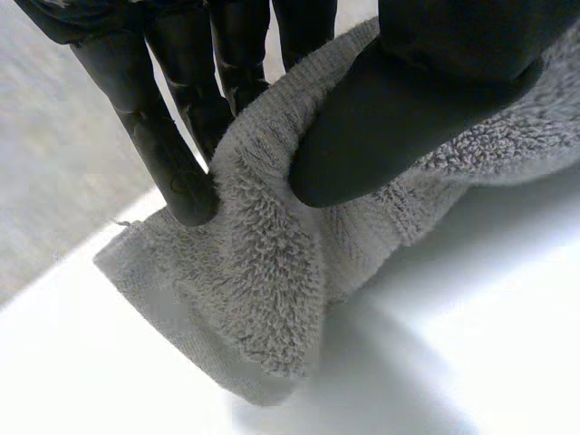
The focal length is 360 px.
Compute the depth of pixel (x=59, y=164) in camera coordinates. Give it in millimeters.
about 508 millimeters
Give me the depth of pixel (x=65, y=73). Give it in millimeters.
about 480 millimeters
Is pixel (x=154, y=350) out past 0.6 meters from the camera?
no
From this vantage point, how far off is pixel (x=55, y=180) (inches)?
about 20.1 inches
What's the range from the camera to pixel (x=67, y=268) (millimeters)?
about 521 millimeters
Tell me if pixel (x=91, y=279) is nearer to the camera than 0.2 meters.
no
